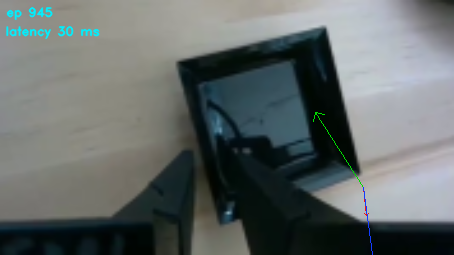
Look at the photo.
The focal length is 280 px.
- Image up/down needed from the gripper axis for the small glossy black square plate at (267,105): up
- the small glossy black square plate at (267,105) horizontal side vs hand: right
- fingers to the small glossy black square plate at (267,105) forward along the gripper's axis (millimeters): 13
